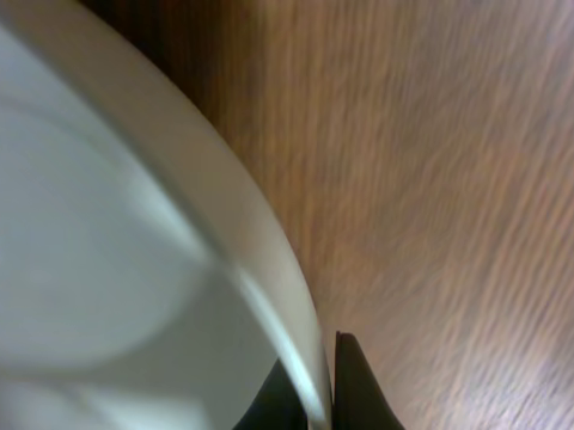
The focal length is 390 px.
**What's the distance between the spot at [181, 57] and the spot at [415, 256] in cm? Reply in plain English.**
It comes to 7.1 cm.

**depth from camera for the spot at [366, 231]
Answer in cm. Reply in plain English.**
9.4 cm from the camera.

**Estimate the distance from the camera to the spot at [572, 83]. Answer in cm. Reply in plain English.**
Approximately 6.8 cm.

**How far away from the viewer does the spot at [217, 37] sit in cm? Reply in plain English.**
About 8.0 cm from the camera.

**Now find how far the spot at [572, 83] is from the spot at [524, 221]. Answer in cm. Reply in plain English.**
Estimated: 3.0 cm.

